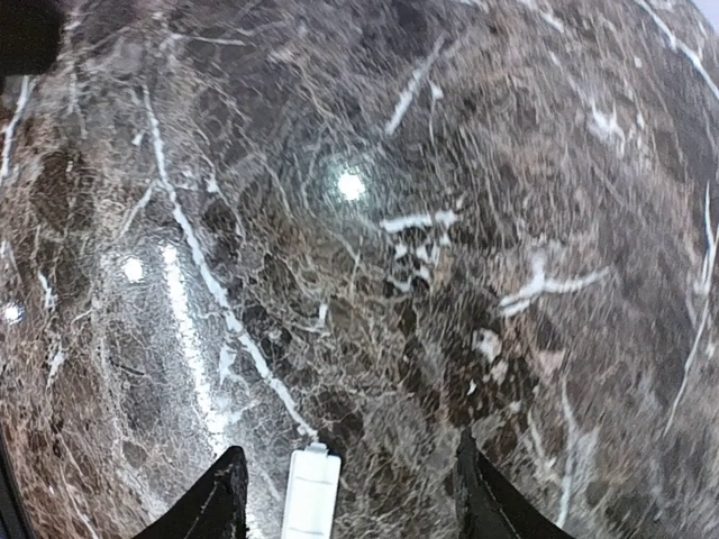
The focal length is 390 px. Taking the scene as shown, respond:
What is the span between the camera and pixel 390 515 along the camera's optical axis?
16.5 centimetres

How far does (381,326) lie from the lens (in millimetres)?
183

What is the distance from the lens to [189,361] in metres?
0.185

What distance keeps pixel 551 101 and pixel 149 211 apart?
0.823 ft

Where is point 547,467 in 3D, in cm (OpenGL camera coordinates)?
(10.3, -10.2, -16.3)

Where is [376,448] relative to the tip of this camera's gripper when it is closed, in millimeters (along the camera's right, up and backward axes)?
(13, -34, -78)

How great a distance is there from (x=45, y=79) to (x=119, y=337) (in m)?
0.254

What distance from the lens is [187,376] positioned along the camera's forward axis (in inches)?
7.24

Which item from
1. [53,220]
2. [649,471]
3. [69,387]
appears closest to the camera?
[649,471]

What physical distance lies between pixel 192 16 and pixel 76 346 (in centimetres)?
24.7

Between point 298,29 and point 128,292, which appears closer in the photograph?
point 128,292

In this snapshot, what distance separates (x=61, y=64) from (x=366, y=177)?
297 millimetres

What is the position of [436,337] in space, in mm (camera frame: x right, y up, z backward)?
(42, -32, -180)

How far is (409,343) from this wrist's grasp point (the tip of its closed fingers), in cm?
9.3

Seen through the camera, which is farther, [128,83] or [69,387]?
[128,83]

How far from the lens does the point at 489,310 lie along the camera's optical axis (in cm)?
18.0

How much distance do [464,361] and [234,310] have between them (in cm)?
11.7

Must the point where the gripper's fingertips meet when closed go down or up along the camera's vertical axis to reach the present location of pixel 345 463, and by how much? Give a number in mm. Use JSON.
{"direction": "down", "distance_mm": 42}

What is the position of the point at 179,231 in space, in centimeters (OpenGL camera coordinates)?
(-9.4, 2.1, -19.9)

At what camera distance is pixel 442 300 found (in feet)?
0.600

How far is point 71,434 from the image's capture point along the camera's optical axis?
18.1cm

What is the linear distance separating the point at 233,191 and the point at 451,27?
0.579ft

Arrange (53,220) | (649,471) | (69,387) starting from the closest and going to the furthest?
(649,471)
(69,387)
(53,220)

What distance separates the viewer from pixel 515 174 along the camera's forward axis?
0.192m

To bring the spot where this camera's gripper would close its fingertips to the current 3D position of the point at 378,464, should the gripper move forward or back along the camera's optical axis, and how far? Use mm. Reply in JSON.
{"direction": "forward", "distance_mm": 77}

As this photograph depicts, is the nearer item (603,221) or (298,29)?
(603,221)

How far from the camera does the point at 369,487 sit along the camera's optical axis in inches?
6.63
